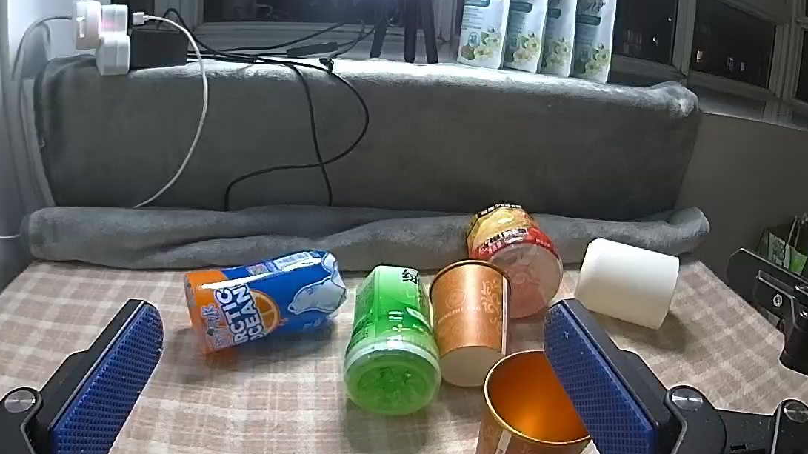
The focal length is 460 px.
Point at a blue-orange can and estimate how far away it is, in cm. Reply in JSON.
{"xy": [262, 299], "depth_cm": 32.9}
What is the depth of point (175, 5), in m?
1.069
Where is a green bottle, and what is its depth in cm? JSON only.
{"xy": [391, 349], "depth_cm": 26.8}
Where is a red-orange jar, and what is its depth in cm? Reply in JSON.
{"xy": [515, 260], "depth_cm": 36.9}
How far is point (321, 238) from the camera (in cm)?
46.0
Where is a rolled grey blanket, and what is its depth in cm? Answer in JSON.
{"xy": [362, 231], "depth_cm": 45.5}
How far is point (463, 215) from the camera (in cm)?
48.0
